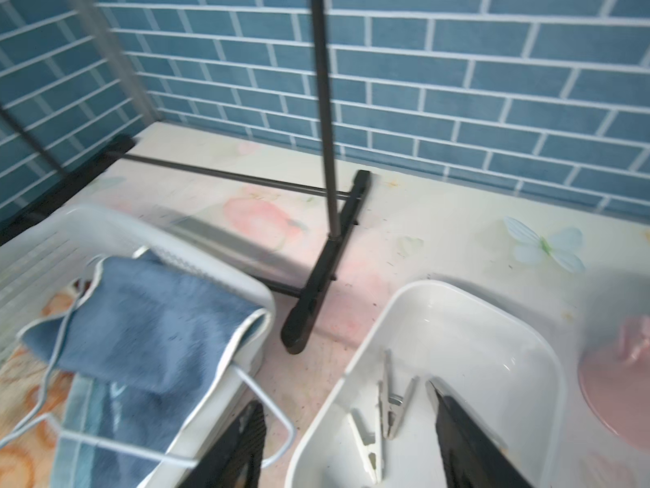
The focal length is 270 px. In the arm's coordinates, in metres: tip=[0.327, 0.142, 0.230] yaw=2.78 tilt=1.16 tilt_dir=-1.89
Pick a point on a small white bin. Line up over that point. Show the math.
Small white bin: at (456, 291)
Spot straight below the gripper: (363, 466)
Error right in the picture: about 0.107 m
Error up in the picture: about 0.141 m
Picture right, in the arm's axes = (cos(yaw), sin(yaw)) = (cos(2.78), sin(2.78)) = (-0.935, 0.354)
Picture up, in the arm's axes = (-sin(yaw), cos(yaw)) = (-0.354, -0.935)
Move = error right * picture right + error up * picture up = 0.107 * (-0.935, 0.354) + 0.141 * (-0.354, -0.935) = (-0.150, -0.094) m
New position = tip + move = (0.327, 0.142) + (-0.150, -0.094) = (0.177, 0.048) m
Distance to move = sqrt((-0.150)^2 + (-0.094)^2) = 0.177 m
Lined up already (within 0.02 m)? 0.177 >= 0.02, so no
